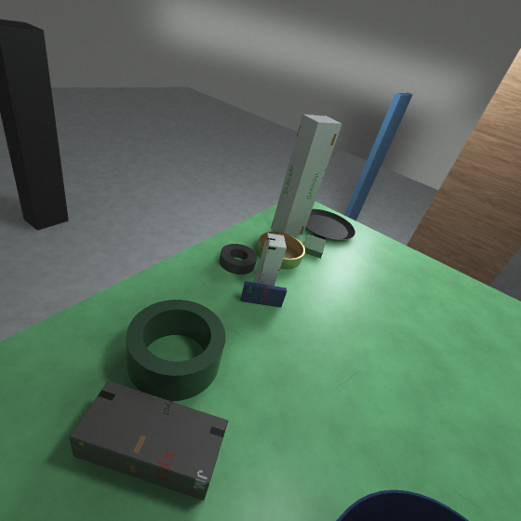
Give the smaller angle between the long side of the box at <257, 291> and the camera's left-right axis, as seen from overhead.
1°.

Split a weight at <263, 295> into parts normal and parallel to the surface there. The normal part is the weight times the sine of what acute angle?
0°.

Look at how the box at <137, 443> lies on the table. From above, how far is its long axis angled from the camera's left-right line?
12°.

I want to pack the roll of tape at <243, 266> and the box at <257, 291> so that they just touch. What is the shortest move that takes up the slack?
0.057 meters.

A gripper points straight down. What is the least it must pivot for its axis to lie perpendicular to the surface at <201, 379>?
90°.

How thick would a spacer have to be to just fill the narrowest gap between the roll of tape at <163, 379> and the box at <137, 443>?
0.017 meters.

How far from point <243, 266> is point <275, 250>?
0.092 meters.

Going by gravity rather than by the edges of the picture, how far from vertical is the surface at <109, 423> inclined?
90°.

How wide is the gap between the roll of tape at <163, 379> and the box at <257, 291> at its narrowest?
0.087 meters.

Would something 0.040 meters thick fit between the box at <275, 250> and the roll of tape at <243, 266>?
Nope.

